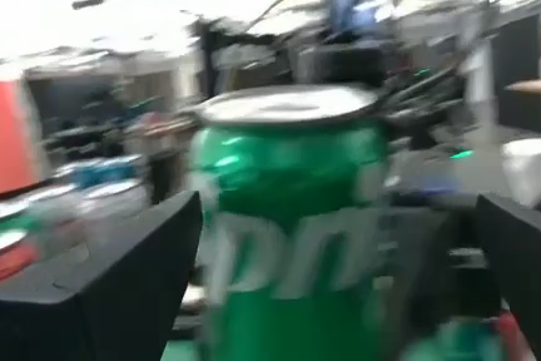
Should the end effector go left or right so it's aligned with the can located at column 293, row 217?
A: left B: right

A

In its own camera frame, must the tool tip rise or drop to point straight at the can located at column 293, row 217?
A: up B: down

B

